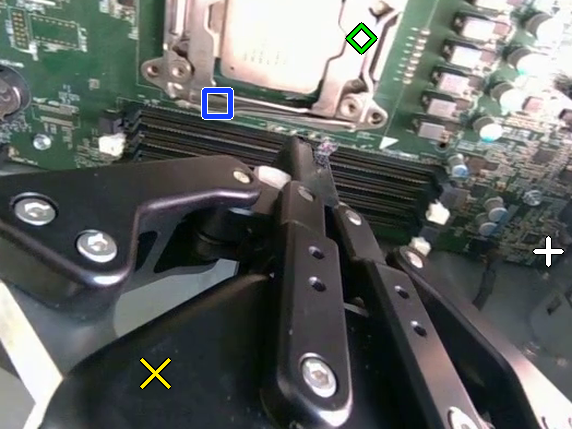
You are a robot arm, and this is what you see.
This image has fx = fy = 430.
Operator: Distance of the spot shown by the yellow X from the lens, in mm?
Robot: 61
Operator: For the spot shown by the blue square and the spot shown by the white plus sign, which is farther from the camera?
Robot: spot shown by the white plus sign
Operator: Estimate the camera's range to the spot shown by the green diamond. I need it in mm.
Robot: 154
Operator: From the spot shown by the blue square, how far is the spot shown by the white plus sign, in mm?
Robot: 178
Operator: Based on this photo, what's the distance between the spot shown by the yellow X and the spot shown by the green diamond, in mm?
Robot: 135
